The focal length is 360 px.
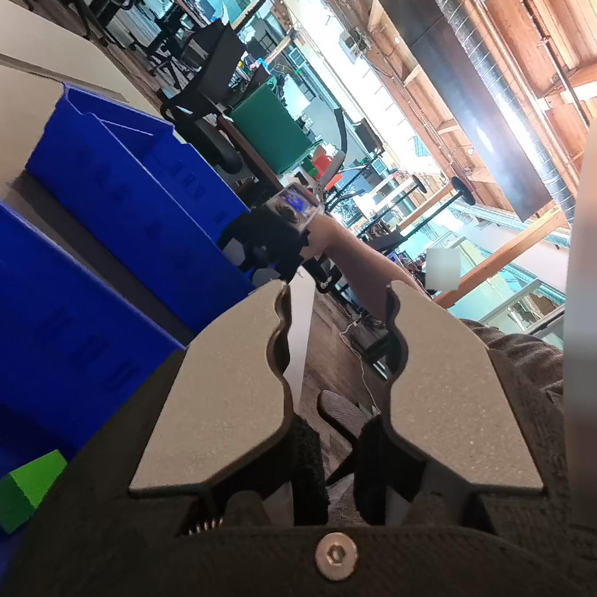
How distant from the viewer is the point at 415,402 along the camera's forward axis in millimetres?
74

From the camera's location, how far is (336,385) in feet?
8.430

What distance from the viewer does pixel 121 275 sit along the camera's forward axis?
41.3cm

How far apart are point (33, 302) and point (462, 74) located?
4792 millimetres

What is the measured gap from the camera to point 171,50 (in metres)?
4.316

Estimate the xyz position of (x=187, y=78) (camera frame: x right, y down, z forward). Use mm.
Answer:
(-1467, -3010, 5264)

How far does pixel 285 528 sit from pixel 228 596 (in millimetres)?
10

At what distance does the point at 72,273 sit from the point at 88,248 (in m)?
0.205

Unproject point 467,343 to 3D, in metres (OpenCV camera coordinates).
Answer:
(0.045, 0.012, 0.089)

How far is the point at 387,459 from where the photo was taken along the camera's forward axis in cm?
7.2

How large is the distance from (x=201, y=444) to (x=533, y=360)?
41.9 cm

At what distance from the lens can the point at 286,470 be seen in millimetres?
75

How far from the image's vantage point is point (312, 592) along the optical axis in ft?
0.146

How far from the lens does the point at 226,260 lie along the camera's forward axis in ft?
1.292

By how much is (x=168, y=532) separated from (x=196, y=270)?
36.5cm

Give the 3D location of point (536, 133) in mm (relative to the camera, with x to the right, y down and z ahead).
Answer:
(2432, -1664, 3402)

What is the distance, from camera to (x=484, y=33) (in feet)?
10.735

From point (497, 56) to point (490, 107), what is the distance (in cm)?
61.0
